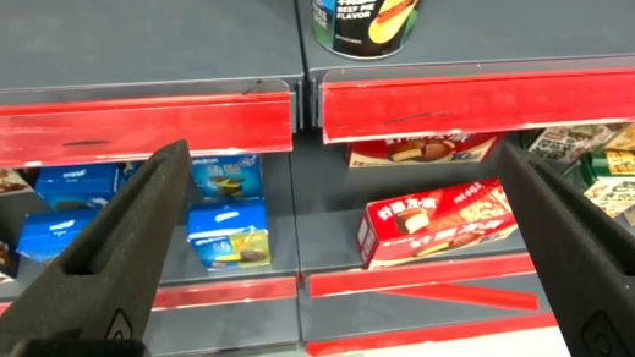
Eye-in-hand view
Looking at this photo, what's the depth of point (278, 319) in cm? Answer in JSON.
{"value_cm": 94.2}
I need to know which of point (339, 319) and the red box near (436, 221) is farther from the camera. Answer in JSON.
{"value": "point (339, 319)"}
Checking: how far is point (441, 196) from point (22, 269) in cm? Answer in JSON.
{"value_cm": 59.8}
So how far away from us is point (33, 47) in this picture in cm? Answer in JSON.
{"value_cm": 24.6}
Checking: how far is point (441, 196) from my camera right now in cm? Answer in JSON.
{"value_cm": 54.1}
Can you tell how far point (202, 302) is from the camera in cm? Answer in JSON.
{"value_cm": 60.1}
